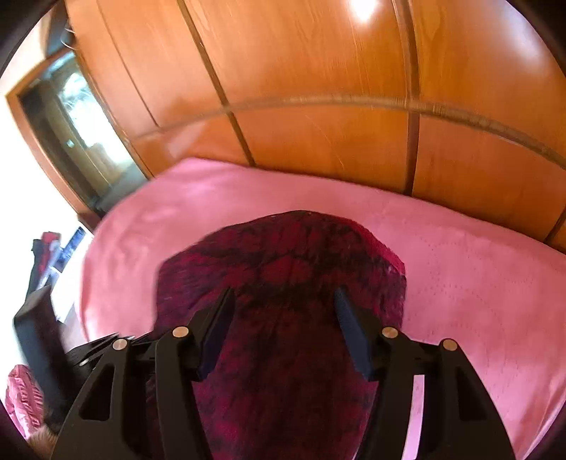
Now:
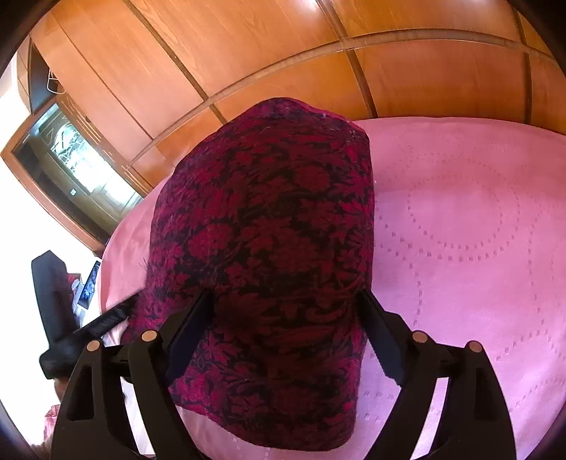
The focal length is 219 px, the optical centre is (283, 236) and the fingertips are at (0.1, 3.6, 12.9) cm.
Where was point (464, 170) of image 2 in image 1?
[476, 319]
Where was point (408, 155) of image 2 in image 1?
[434, 283]
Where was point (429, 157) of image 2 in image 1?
[452, 292]
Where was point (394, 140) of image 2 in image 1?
[426, 253]
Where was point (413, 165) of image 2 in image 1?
[434, 300]
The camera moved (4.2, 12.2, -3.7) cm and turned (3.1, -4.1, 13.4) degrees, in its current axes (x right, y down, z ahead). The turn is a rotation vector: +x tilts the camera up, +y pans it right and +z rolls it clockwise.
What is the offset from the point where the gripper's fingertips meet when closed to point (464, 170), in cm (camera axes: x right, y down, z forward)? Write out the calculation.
In image 1: (476, 319)
Lens distortion: too large to triangulate
Depth ≈ 17.8 cm
Right of the camera ≈ 20.8 cm
Down from the camera ≈ -7.7 cm
Offset = (right, down, depth) − fingertips = (20.8, -7.7, 17.8) − (0.1, 3.6, 12.9) = (20.7, -11.3, 4.9) cm
Is that point where the fingertips would close? no
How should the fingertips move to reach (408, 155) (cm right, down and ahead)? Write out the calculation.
In image 1: (434, 283)
Lens distortion: too large to triangulate
Depth ≈ 23.1 cm
Right of the camera ≈ 15.7 cm
Down from the camera ≈ -10.3 cm
Offset = (right, down, depth) − fingertips = (15.7, -10.3, 23.1) − (0.1, 3.6, 12.9) = (15.6, -13.9, 10.2) cm
Is that point where the fingertips would close? no
